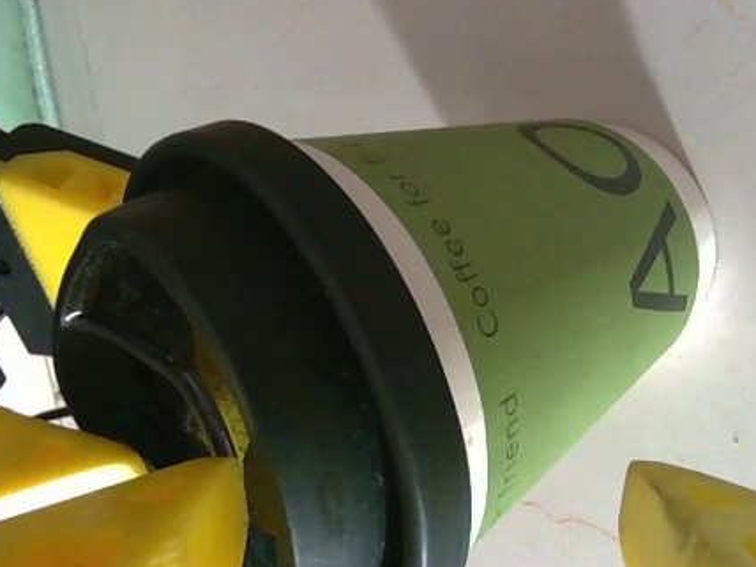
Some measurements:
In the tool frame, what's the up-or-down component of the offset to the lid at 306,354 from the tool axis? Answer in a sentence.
To line the gripper up with the lid at 306,354 in its own frame, it must move 2.2 cm up.

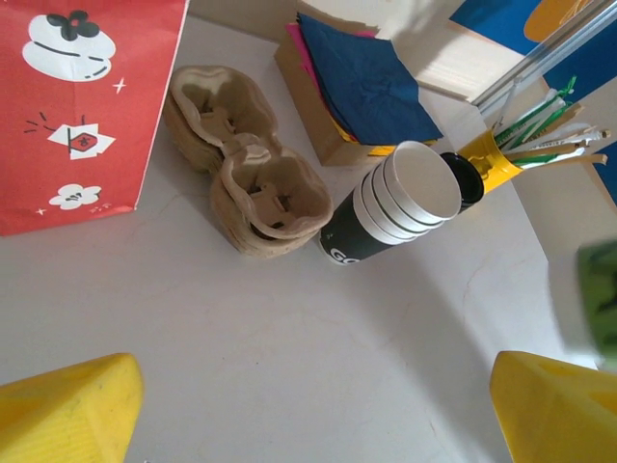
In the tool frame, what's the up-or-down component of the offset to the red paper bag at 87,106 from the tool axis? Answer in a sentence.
To line the gripper up with the red paper bag in its own frame, it must move 4.2 cm up.

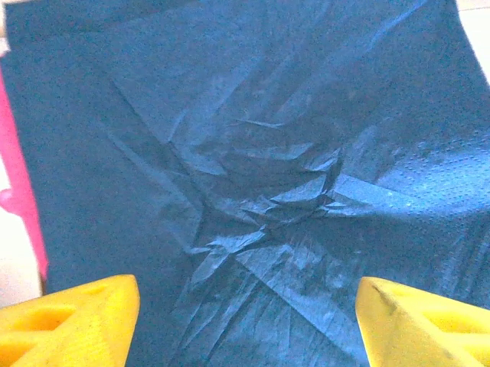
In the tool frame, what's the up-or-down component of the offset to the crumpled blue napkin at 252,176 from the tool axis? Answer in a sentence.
To line the gripper up with the crumpled blue napkin at 252,176 in its own frame, it must move 1.7 cm up.

